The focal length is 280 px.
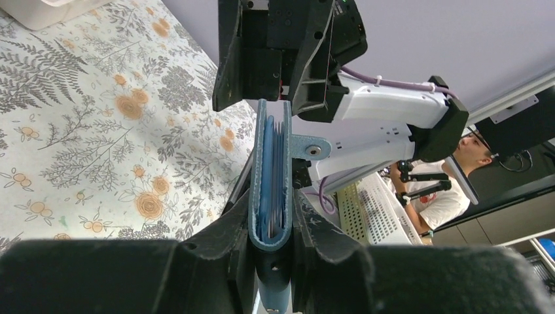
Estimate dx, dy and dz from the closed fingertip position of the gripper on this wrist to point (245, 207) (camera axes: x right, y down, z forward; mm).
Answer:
(-11, 0, -40)

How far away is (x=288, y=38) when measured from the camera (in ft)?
0.870

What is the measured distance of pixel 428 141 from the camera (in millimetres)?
471

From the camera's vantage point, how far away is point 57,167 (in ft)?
1.071

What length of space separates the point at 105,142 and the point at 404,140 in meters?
0.472

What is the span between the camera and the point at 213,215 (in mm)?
490

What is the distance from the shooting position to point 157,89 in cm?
53.4

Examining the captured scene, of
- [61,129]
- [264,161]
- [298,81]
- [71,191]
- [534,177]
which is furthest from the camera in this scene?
[534,177]

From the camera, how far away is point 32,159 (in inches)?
12.21

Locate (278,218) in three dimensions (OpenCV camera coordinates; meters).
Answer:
(0.000, 0.020, 0.098)

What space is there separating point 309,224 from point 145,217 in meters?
0.355

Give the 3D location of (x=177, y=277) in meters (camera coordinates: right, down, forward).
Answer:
(-0.012, 0.014, 0.032)

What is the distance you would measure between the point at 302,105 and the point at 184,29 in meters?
0.621

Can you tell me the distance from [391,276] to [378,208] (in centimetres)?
86.9

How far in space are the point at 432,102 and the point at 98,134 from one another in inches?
19.29

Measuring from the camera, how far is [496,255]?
33mm

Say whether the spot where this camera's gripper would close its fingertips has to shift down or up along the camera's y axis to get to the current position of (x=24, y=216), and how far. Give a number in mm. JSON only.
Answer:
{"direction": "down", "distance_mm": 38}

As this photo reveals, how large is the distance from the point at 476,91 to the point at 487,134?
9.18 inches

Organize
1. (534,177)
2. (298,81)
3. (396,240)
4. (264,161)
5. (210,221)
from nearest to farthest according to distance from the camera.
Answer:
(264,161) < (298,81) < (210,221) < (396,240) < (534,177)

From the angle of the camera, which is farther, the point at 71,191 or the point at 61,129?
the point at 61,129

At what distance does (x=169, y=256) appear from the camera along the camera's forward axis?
0.032 m

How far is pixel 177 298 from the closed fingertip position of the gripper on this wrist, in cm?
11.7

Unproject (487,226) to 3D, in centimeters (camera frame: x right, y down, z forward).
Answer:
(288.4, 91.1, 383.9)

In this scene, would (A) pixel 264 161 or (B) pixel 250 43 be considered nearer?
(A) pixel 264 161

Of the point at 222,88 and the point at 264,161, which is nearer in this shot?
the point at 264,161

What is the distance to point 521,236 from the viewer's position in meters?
3.528

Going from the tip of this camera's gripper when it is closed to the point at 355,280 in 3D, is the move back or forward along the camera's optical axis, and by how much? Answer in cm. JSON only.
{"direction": "back", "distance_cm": 11.7}
